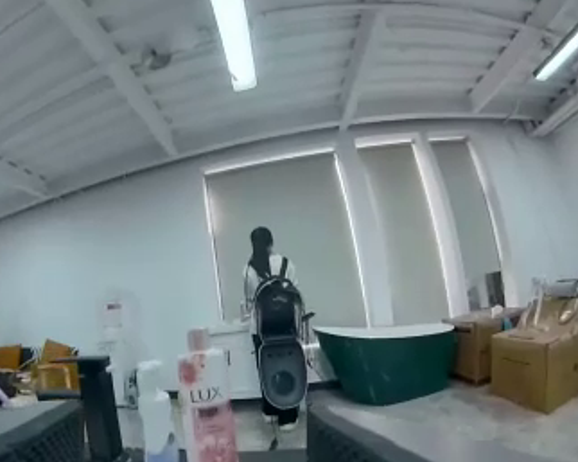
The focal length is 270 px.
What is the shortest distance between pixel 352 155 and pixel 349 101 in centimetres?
73.6

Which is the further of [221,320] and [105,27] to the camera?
[221,320]

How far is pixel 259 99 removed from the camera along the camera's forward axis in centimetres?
301.0

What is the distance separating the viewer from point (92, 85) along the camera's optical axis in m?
1.929

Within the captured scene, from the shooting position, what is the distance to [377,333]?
8.631ft

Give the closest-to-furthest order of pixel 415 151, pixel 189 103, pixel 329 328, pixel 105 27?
pixel 105 27 → pixel 189 103 → pixel 329 328 → pixel 415 151

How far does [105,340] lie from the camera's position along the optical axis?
8.572 feet

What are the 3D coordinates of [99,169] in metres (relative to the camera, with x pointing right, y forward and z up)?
(-2.477, 3.048, 0.929)

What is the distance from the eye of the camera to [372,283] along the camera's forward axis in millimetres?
3307

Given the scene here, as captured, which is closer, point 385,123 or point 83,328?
point 83,328

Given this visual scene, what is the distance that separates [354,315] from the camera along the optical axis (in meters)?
3.323

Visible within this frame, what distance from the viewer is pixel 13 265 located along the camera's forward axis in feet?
9.134

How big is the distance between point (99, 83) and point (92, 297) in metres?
2.697

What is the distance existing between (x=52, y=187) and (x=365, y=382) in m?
4.654

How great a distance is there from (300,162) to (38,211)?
4.055m

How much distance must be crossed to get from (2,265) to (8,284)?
0.386 m

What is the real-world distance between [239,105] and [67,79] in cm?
182.1

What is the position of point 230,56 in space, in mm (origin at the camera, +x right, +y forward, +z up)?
(-340, 1830, 1282)

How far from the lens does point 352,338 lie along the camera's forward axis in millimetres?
2419

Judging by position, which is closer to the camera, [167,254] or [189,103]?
[189,103]

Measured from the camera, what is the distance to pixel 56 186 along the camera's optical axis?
2953 mm

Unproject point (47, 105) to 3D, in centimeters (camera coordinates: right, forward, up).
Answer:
(-219.1, 184.6, 136.2)

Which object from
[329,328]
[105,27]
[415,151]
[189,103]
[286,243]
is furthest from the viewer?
[415,151]
